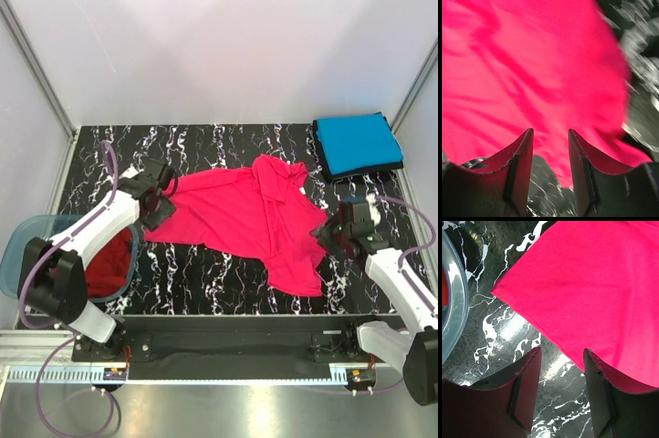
the shirt at x=622, y=298 depth: 24 centimetres
depth reading for point x=508, y=233: 19 centimetres
range to point x=561, y=285: 22 centimetres
viewer distance to point x=485, y=241: 19 centimetres
depth reading for point x=521, y=332: 24 centimetres
point x=477, y=231 depth: 19 centimetres
depth to point x=605, y=357: 27 centimetres
measured depth of point x=508, y=245: 20 centimetres
